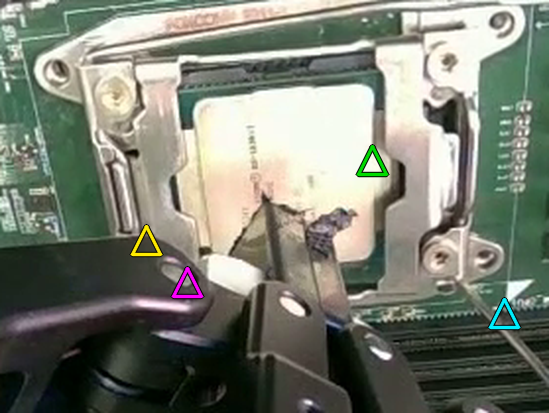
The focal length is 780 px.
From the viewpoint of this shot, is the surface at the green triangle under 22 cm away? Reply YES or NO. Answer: YES
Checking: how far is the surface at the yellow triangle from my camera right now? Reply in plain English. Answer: Along the camera's viewing axis, the surface at the yellow triangle is 11.6 cm out.
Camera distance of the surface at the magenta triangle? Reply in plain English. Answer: The camera sees the surface at the magenta triangle at a depth of 11.2 cm.
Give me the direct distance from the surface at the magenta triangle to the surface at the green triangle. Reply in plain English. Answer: The surface at the magenta triangle and the surface at the green triangle sit about 7.3 cm from each other.
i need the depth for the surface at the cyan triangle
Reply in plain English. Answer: The camera sees the surface at the cyan triangle at a depth of 20.1 cm.
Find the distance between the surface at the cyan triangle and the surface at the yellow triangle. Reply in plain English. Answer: The distance of the surface at the cyan triangle from the surface at the yellow triangle is about 11.8 cm.
